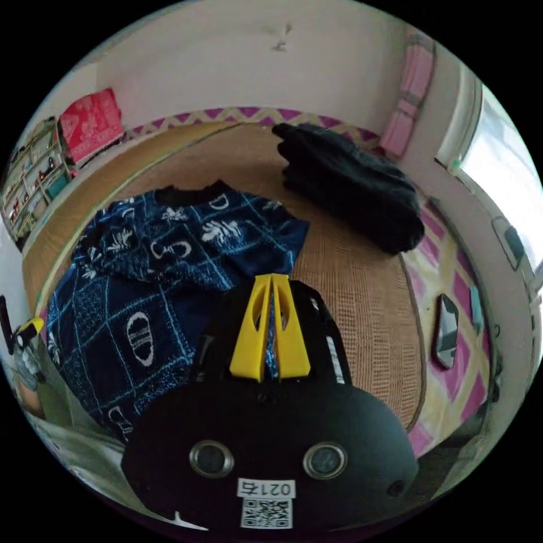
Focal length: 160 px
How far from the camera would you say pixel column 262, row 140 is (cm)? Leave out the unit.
80.0
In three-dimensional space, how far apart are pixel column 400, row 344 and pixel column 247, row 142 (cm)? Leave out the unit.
113.7
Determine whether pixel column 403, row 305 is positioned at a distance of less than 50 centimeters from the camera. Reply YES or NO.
YES
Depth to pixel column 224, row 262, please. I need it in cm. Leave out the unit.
26.3
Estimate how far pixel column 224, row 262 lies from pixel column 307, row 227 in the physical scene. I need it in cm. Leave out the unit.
21.1
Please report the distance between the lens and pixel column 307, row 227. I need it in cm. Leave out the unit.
36.2
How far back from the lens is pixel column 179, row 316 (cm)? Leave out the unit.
22.6
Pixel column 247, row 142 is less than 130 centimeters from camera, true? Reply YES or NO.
YES
